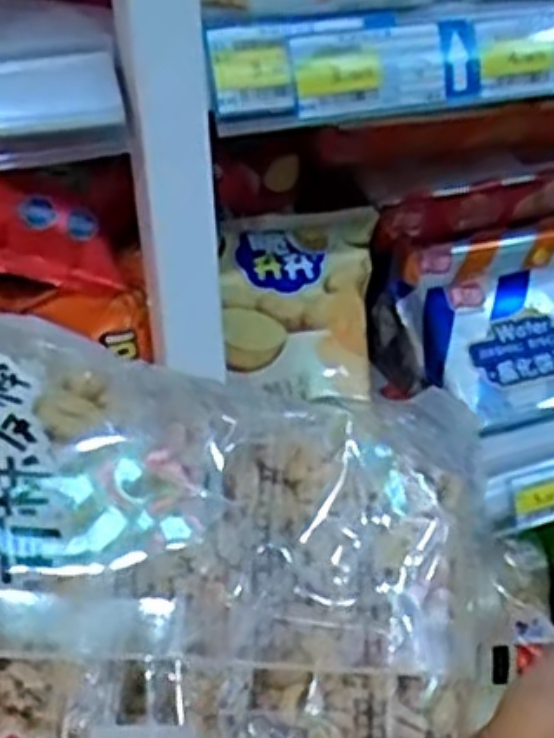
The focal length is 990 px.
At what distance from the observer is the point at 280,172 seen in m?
0.72

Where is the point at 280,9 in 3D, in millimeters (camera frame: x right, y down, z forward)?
(2, -161, 466)

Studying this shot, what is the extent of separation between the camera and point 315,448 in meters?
0.22

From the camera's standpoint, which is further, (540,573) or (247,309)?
(540,573)

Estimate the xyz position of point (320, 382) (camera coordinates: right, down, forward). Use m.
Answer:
(0.027, 0.009, 0.604)

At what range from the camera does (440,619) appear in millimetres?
212

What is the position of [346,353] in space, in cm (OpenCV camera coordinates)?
(4.4, -0.9, 61.8)

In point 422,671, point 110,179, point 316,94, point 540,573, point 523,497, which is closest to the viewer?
point 422,671

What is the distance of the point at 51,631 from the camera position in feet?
0.56

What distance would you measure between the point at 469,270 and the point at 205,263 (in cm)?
30.4

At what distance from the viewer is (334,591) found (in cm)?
20.2

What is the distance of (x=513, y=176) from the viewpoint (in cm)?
75.8

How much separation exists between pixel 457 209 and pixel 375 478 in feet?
1.78

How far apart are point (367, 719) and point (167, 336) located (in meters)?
0.33

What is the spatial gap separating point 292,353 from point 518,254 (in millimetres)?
225

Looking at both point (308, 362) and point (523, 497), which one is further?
point (523, 497)

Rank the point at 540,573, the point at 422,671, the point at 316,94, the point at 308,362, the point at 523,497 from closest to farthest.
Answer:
the point at 422,671 < the point at 316,94 < the point at 308,362 < the point at 523,497 < the point at 540,573

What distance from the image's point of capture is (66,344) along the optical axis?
0.19m

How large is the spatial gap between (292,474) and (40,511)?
0.07 metres

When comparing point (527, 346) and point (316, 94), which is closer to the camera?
point (316, 94)

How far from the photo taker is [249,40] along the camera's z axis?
0.46m

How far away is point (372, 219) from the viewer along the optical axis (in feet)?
2.20
